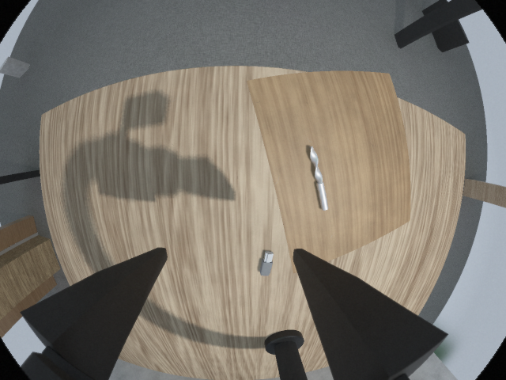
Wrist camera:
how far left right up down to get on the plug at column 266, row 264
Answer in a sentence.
Lining the jaws up with the plug at column 266, row 264 requires a translation of 4.5 centimetres right and 7.8 centimetres down.

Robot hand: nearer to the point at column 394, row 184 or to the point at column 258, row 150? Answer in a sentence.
Of the point at column 258, row 150 and the point at column 394, row 184, the fingertips are closer to the point at column 258, row 150.

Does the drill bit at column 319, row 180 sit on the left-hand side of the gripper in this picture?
no

